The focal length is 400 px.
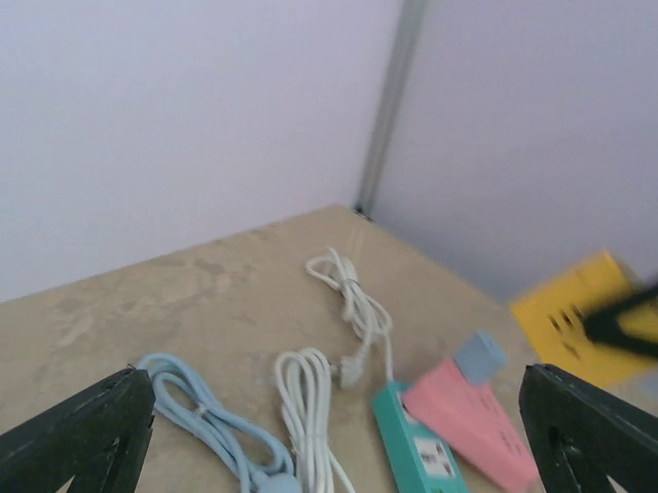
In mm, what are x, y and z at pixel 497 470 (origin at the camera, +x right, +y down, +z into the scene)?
(153, 205, 365)

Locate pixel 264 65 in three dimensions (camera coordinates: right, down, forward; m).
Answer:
(-0.088, -0.245, 0.536)

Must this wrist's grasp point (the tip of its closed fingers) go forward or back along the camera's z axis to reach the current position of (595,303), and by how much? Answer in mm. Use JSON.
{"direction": "forward", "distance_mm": 105}

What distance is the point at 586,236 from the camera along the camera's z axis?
23.08 inches

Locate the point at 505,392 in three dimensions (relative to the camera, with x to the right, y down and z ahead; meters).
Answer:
(0.209, 0.173, 0.476)

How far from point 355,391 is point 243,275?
0.773 feet

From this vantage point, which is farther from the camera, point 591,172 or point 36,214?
point 591,172

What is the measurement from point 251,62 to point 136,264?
315mm

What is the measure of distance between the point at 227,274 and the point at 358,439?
291 mm

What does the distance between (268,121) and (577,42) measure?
0.435m

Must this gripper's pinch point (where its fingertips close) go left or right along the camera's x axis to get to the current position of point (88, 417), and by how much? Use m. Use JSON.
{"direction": "left", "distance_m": 0.045}

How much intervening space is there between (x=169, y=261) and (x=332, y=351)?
0.272 metres

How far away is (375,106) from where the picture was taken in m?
0.746

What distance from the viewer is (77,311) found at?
1.531ft

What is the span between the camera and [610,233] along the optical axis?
1.851 ft

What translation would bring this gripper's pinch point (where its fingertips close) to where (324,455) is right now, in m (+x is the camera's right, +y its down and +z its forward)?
(-0.007, 0.144, 0.245)

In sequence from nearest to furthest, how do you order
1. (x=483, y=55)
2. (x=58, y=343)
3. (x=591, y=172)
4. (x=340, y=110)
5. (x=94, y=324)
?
(x=58, y=343) < (x=94, y=324) < (x=591, y=172) < (x=483, y=55) < (x=340, y=110)

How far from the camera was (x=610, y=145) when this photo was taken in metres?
0.537

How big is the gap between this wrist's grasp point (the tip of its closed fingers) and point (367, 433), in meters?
0.343

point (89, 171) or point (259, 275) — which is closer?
point (89, 171)

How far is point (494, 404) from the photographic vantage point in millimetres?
419

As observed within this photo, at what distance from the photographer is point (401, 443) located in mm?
360

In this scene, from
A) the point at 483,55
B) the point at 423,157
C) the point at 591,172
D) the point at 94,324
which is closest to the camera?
the point at 94,324

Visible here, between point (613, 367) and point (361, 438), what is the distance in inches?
10.35

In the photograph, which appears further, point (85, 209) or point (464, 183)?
point (464, 183)

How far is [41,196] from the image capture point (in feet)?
1.407

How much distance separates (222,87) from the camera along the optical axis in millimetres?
511
